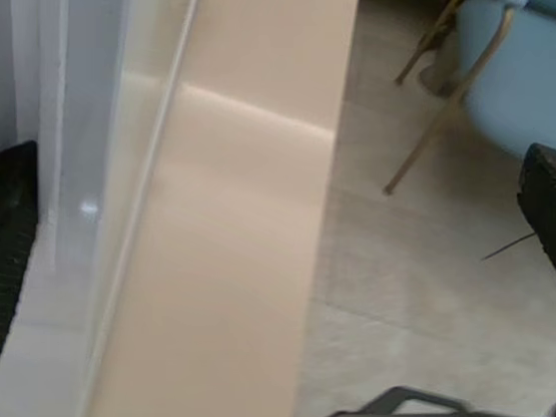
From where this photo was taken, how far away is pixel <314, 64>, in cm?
Close to 48.7 cm.

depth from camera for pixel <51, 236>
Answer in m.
Close to 0.134 m.

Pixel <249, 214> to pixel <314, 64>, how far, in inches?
I get 6.2 in.

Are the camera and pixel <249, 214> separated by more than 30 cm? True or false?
True.

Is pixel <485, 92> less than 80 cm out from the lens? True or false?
False.

